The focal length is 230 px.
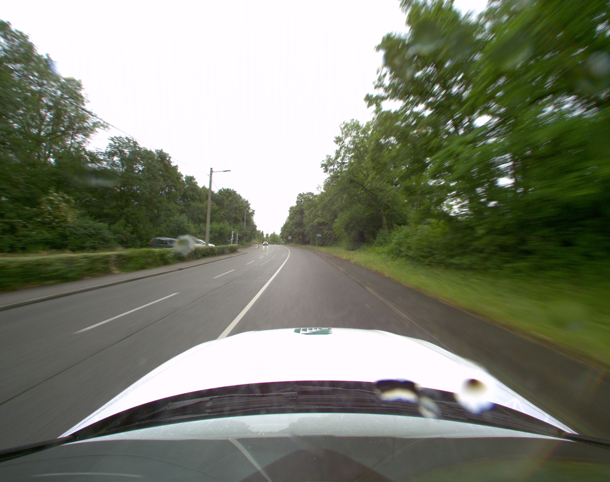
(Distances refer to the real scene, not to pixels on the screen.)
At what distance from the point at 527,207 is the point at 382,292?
5.14 m

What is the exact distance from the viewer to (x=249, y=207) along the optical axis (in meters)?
76.3

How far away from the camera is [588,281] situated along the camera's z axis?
5128 millimetres

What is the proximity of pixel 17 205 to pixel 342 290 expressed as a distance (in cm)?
3470

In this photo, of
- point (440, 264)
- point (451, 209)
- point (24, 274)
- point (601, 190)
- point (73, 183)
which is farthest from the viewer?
point (73, 183)

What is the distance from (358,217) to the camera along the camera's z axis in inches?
943

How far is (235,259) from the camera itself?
66.4ft

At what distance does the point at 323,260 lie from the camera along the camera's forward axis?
18.6m

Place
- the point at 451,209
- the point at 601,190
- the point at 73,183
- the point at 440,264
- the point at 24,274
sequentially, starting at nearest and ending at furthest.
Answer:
1. the point at 601,190
2. the point at 24,274
3. the point at 440,264
4. the point at 451,209
5. the point at 73,183

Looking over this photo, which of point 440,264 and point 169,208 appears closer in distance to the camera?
point 440,264

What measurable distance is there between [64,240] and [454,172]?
30775 millimetres

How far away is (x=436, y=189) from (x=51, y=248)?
3100cm

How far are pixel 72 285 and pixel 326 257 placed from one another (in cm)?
1585

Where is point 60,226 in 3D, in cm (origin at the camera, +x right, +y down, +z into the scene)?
(-2245, -132, 2179)

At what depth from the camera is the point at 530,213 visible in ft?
22.1

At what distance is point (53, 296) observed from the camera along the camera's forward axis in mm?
6664

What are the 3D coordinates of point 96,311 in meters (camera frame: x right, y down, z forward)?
(-4.72, 1.58, 5.36)

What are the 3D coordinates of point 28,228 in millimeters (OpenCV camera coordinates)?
(-24314, -1059, 20880)

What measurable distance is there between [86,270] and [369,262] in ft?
41.7

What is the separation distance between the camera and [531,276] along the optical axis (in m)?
6.51

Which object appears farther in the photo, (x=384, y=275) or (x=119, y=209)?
(x=119, y=209)

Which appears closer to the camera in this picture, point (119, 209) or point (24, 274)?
point (24, 274)

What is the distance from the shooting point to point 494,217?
7734 millimetres
